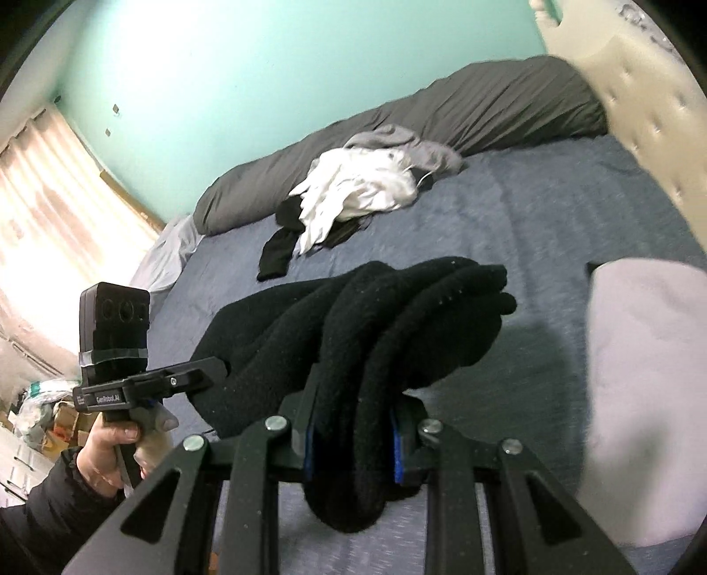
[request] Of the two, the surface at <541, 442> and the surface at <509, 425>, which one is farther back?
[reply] The surface at <509, 425>.
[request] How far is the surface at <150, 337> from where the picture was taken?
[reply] ~1.003 meters.
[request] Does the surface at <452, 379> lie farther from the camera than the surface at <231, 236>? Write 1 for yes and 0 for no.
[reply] 0
